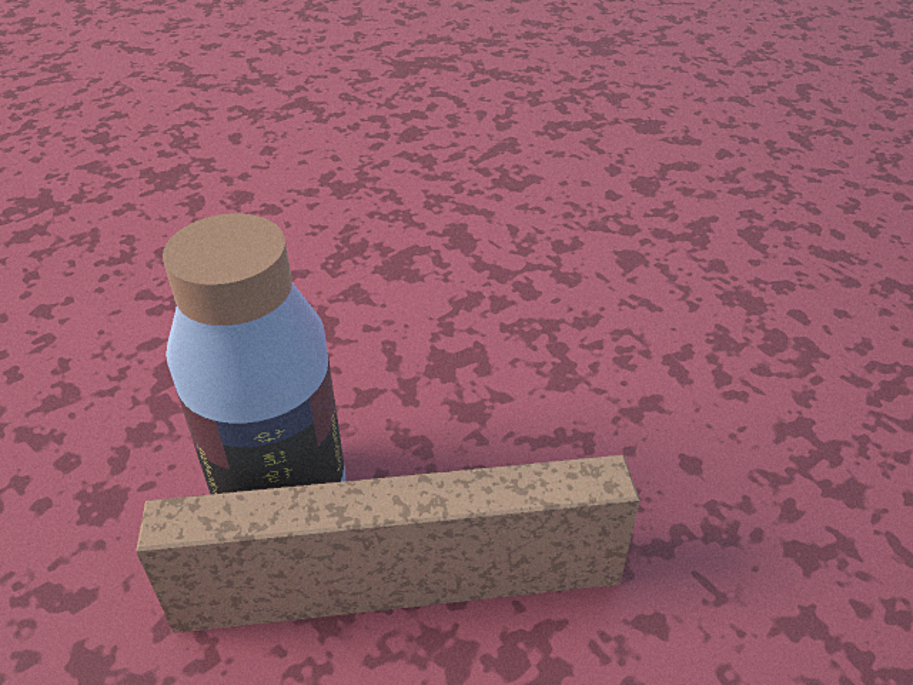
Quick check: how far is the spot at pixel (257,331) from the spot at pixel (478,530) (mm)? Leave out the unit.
79
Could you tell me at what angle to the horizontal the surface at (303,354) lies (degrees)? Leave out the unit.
67
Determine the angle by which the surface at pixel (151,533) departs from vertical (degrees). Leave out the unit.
90
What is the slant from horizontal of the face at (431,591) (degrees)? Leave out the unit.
90
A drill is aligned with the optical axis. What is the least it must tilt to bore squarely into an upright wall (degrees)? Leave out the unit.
42
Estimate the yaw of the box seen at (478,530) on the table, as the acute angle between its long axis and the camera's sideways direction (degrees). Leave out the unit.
7
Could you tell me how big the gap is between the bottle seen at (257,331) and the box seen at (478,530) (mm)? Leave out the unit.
8
